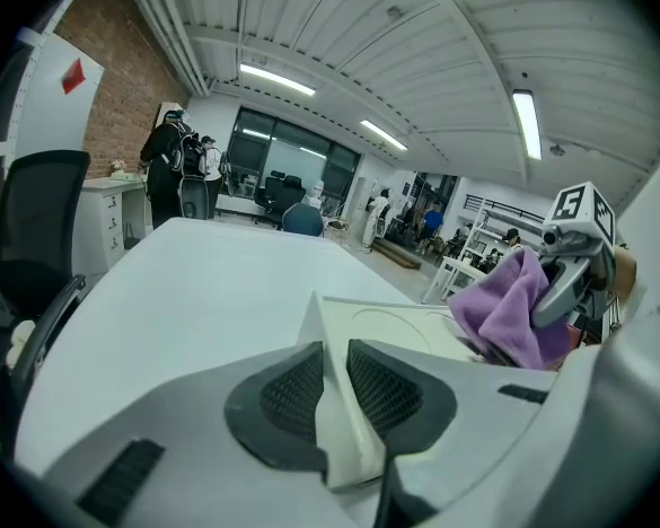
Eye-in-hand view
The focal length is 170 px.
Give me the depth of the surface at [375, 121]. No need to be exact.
Around 2.9 m
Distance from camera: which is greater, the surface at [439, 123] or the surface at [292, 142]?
The surface at [292, 142]
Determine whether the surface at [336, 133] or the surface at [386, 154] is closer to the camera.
The surface at [336, 133]
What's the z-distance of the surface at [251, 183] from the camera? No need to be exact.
Around 3.8 m
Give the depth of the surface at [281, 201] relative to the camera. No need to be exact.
Around 2.8 m
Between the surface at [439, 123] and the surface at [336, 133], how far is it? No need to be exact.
Around 2.7 m
